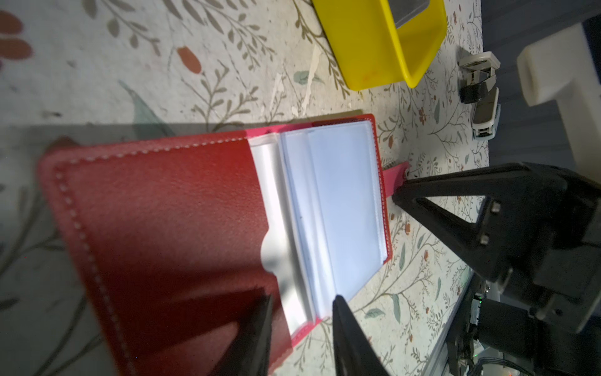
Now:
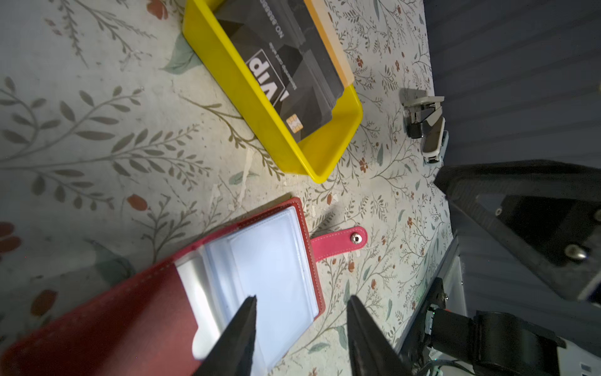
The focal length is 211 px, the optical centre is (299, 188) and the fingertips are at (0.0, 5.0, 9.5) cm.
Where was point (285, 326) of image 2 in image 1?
[357, 261]
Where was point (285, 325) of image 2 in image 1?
[356, 261]
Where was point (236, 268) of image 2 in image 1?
[314, 172]
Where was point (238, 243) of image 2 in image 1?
[317, 140]
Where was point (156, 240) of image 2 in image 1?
[209, 119]
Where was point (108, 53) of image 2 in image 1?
out of view
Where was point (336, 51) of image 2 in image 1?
out of view
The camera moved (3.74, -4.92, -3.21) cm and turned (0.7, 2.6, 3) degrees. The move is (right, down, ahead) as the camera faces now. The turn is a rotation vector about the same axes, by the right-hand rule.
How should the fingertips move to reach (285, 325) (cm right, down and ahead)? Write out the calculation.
Same point in image 1: (356, 261)
Lens distortion: small
Without the rotation = (356, 261) rotated by (-0.7, -2.6, -3) degrees = (350, 260)
Shift in x = 350 - 285 = 65 px
Pixels from centre = 350 - 299 = 51 px
Depth = (focal length * move right - pixels from centre * move ahead) / shift = (211 * 3.74 - 51 * (-3.21)) / 65 = (789.14 - (-163.71)) / 65 = 952.85 / 65 = 14.7 cm
Right of the camera: about -1.0 cm
Down from the camera: about 8.9 cm
Offset = (right, down, depth) - fingertips = (-1.0, 8.9, 14.7) - (0.0, 5.0, 9.5) = (-1.0, 3.9, 5.2) cm
Between the fingers? no
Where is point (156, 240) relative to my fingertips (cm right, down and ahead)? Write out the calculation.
Same point in image 1: (209, 119)
Lens distortion: small
Without the rotation = (209, 119) rotated by (-0.7, -2.6, -3) degrees = (194, 126)
Shift in y = 126 - 240 = -114 px
Pixels from centre = 126 - 188 = -62 px
Depth = (focal length * move down - pixels from centre * move ahead) / shift = (211 * (-4.92) - (-62) * (-3.21)) / (-114) = (-1038.12 - 199.02) / (-114) = -1237.14 / (-114) = 10.9 cm
Right of the camera: about -7.4 cm
Down from the camera: about 2.5 cm
Offset = (right, down, depth) - fingertips = (-7.4, 2.5, 10.9) - (0.0, 5.0, 9.5) = (-7.4, -2.5, 1.4) cm
Between the fingers? no
